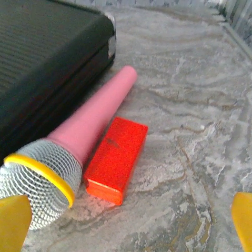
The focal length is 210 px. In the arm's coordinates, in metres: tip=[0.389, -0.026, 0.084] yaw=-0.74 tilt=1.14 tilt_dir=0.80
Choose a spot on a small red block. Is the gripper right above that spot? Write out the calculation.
Small red block: pixel (117, 158)
Spot straight below the gripper: (126, 236)
Error right in the picture ≈ -0.008 m
Error up in the picture ≈ 0.046 m
Picture right, in the arm's axes = (cos(yaw), sin(yaw)) = (cos(-0.74), sin(-0.74)) = (0.738, -0.674)
Picture up, in the arm's axes = (-sin(yaw), cos(yaw)) = (0.674, 0.738)
Move = error right · picture right + error up · picture up = -0.008 · (0.738, -0.674) + 0.046 · (0.674, 0.738) = (0.025, 0.039) m
Goal = tip + move = (0.389, -0.026) + (0.025, 0.039) = (0.414, 0.013) m
Distance to move = √(0.025² + 0.039²) = 0.046 m
Lined up (within 0.02 m)? 0.046 ≥ 0.02, so no
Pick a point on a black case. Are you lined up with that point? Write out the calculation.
Black case: pixel (18, 68)
Spot straight below the gripper: (126, 236)
Error right in the picture ≈ -0.081 m
Error up in the picture ≈ 0.094 m
Picture right, in the arm's axes = (cos(yaw), sin(yaw)) = (cos(-0.74), sin(-0.74)) = (0.738, -0.674)
Picture up, in the arm's axes = (-sin(yaw), cos(yaw)) = (0.674, 0.738)
Move = error right · picture right + error up · picture up = -0.081 · (0.738, -0.674) + 0.094 · (0.674, 0.738) = (0.004, 0.124) m
Goal = tip + move = (0.389, -0.026) + (0.004, 0.124) = (0.393, 0.098) m
Distance to move = √(0.004² + 0.124²) = 0.124 m
Lined up (within 0.02 m)? 0.124 ≥ 0.02, so no
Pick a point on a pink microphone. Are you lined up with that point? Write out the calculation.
Pink microphone: pixel (84, 129)
Spot straight below the gripper: (126, 236)
Error right in the picture ≈ -0.034 m
Error up in the picture ≈ 0.069 m
Picture right, in the arm's axes = (cos(yaw), sin(yaw)) = (cos(-0.74), sin(-0.74)) = (0.738, -0.674)
Picture up, in the arm's axes = (-sin(yaw), cos(yaw)) = (0.674, 0.738)
Move = error right · picture right + error up · picture up = -0.034 · (0.738, -0.674) + 0.069 · (0.674, 0.738) = (0.021, 0.074) m
Goal = tip + move = (0.389, -0.026) + (0.021, 0.074) = (0.410, 0.048) m
Distance to move = √(0.021² + 0.074²) = 0.077 m
Lined up (within 0.02 m)? 0.077 ≥ 0.02, so no
